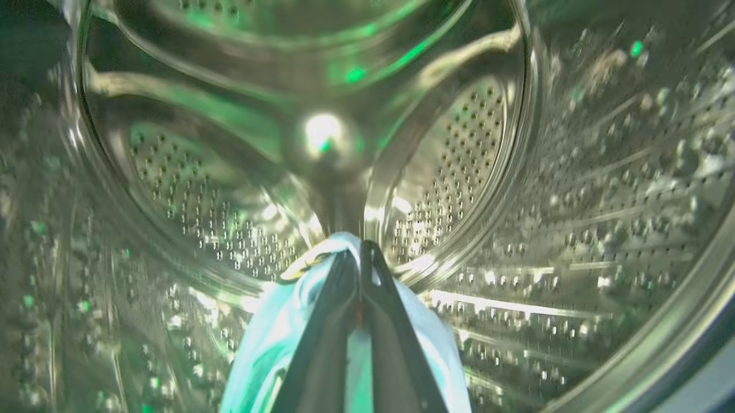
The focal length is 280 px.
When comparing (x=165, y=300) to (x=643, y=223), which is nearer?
(x=643, y=223)

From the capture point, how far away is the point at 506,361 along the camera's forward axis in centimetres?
27.8

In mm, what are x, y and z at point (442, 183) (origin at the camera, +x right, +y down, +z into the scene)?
(103, -25, 379)

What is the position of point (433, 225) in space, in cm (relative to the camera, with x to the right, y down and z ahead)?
(9.6, 3.4, 39.8)

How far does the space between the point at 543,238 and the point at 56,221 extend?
46.4 cm

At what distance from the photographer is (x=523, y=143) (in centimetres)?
32.1

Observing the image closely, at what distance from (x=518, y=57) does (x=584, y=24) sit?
6.2 cm

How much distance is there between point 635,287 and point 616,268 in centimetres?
1.9

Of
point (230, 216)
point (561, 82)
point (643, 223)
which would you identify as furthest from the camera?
point (230, 216)

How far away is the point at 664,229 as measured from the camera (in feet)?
0.65

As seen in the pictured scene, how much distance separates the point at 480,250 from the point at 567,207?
0.12 metres

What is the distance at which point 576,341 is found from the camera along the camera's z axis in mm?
239

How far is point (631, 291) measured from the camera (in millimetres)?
214

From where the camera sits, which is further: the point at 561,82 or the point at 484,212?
the point at 484,212

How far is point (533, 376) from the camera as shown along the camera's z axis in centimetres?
25.3

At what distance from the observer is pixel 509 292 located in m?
0.32

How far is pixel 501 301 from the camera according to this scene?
0.32m
